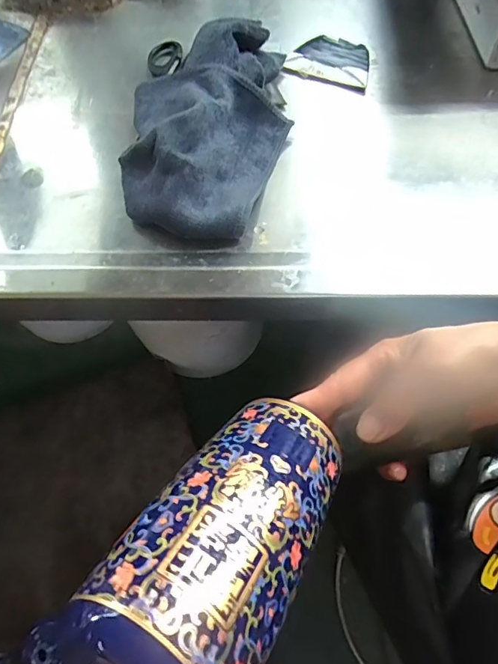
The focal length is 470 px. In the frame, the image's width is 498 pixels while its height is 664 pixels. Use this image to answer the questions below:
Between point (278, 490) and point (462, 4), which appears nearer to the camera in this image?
point (278, 490)

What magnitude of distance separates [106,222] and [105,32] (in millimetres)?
271

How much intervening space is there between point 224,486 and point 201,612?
56 mm

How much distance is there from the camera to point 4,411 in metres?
0.901

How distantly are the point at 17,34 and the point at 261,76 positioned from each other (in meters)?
0.303

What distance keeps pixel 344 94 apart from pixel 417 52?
11.3 centimetres

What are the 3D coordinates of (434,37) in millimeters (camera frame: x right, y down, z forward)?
(201, -319, 499)

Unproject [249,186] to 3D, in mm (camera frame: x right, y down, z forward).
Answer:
(1, -120, 380)

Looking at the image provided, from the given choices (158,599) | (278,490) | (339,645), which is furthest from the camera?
(339,645)

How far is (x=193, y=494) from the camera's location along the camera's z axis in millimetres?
222

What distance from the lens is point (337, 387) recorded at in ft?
0.942

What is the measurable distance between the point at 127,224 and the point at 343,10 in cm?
36.8

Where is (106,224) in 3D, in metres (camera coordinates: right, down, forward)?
(-0.117, -0.088, 0.378)

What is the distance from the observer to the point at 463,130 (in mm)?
423

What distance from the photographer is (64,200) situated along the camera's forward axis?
39.8 cm

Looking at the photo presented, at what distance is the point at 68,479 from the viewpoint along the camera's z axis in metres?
0.879

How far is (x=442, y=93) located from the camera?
0.459 m

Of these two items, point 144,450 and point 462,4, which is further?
point 144,450

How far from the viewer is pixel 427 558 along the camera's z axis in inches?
13.38

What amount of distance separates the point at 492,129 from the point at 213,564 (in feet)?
1.416

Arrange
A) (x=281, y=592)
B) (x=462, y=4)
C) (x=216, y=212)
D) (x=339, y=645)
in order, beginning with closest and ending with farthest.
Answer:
(x=281, y=592)
(x=216, y=212)
(x=462, y=4)
(x=339, y=645)

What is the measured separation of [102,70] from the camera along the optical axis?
47.7 cm

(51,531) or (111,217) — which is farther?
(51,531)
